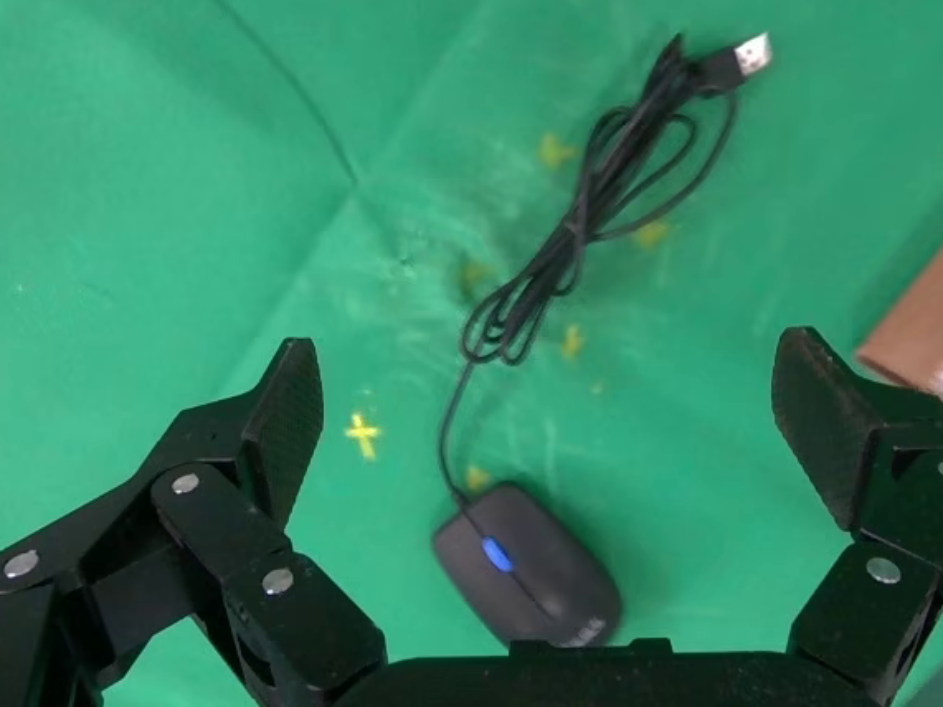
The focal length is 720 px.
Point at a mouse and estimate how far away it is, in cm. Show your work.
Location: (527, 564)
Edge pixels: (479, 615), (567, 527)
Apparent span = sqrt((567 - 479)^2 + (615 - 527)^2) = 124 px
Actual span ≈ 6.2 cm
Depth = focal length * actual span / apparent span = 720 * 6.2 / 124 = 36.0 cm
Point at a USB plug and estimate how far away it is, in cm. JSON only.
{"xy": [748, 53], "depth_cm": 29.6}
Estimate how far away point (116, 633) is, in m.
0.094
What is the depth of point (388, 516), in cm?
34.7
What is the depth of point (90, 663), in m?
0.089
